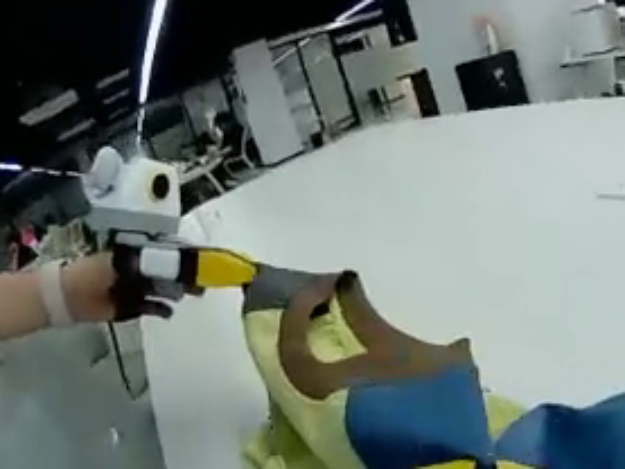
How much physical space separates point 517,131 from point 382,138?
0.70 meters

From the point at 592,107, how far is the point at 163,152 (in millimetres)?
6183

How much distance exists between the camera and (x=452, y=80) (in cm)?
315.5

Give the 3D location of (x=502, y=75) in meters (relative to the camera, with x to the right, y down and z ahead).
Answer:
(1.065, -0.951, 2.523)

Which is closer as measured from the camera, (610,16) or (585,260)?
(585,260)

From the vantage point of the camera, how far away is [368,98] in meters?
5.86

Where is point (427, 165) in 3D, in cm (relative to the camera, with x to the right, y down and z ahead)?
(24.3, -14.8, 98.9)

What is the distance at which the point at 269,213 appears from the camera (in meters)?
1.18

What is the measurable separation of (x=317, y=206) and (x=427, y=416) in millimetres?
907

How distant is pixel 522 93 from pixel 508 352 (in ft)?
8.70

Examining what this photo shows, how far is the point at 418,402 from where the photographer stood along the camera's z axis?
0.470ft

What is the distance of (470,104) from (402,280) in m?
2.61

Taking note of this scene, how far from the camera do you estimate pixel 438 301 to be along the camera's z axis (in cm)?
45.3

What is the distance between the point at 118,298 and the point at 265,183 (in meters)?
1.31

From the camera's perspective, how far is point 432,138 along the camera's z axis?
1274 mm

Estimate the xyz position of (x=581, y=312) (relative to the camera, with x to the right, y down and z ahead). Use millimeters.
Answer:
(211, 64, 332)

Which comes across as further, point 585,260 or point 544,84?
point 544,84

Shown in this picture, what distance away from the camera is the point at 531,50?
249.8cm

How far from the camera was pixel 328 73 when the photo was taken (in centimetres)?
608.2

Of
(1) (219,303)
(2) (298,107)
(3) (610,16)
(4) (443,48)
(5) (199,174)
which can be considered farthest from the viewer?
(2) (298,107)

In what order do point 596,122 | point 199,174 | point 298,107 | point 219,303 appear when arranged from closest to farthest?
point 219,303 < point 596,122 < point 199,174 < point 298,107

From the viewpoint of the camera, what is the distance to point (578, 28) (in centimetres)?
221.0

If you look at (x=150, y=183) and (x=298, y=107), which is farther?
(x=298, y=107)
